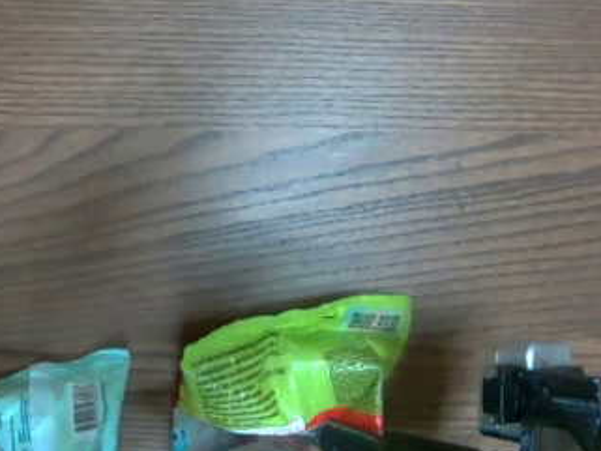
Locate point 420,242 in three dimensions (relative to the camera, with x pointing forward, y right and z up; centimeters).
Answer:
(35.8, 6.9, -1.0)

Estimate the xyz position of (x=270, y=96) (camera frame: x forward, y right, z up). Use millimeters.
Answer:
(341, -17, 72)

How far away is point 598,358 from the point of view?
377mm

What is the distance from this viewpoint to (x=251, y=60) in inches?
13.35

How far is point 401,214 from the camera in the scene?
1.166ft

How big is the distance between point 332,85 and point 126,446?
0.772 feet

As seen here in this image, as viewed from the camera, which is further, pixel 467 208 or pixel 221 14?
pixel 467 208

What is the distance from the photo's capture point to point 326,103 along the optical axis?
1.136ft

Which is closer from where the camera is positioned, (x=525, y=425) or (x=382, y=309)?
(x=525, y=425)

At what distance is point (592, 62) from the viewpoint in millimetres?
369

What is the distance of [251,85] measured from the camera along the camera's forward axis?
1.114 ft

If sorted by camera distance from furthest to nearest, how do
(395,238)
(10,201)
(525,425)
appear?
(395,238) → (10,201) → (525,425)

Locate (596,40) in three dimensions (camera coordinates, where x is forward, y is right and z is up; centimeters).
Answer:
(36.9, 17.4, 10.9)

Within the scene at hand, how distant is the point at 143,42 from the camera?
1.081ft

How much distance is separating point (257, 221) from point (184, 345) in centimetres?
8.1

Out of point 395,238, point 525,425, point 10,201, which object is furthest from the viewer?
point 395,238

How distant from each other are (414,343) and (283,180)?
0.12 metres

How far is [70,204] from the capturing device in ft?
1.07

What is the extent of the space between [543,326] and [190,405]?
21.3 centimetres

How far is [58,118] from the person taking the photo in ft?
1.06

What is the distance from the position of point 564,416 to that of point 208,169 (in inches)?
8.27

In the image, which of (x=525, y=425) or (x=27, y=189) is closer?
(x=525, y=425)

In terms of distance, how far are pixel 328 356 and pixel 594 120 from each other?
21.3 centimetres
